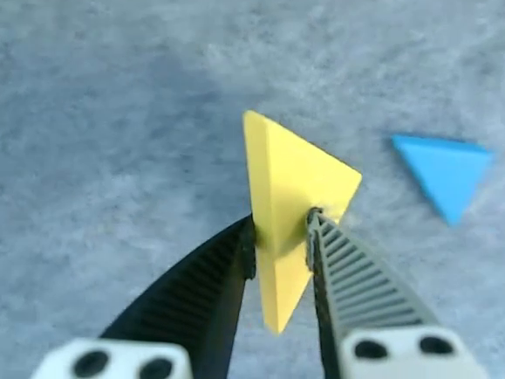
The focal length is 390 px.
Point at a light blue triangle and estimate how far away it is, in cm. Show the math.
Position in the image: (444, 173)
Edge pixels: (391, 144), (475, 189)
Apparent size = sqrt((475 - 391)**2 + (189 - 144)**2) = 95 px
Actual size ~ 3.4 cm
Depth = focal length * actual size / apparent size = 390 * 3.4 / 95 = 14.0 cm
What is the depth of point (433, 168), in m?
0.135
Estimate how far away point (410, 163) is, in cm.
13.5
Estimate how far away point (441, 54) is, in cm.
12.4
